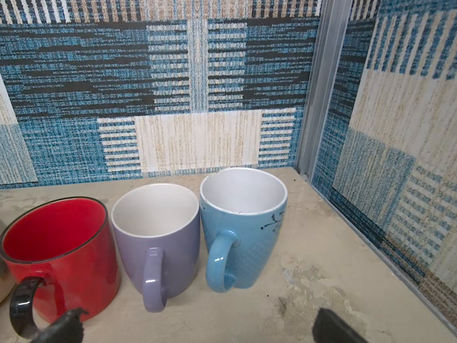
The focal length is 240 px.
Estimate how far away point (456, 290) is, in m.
0.260
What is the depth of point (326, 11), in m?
0.401
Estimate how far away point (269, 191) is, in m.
0.240
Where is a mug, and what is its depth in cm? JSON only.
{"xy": [154, 214], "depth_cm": 27.1}
